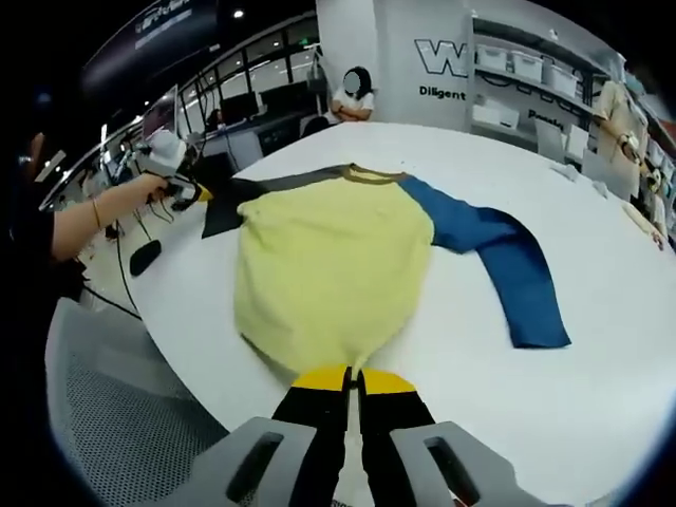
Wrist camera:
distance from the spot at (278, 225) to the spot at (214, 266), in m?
0.119 metres
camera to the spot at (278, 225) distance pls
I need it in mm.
318 millimetres
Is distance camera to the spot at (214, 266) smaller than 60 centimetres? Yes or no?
Yes
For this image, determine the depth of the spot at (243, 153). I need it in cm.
190.6 centimetres
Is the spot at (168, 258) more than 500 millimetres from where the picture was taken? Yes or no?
No
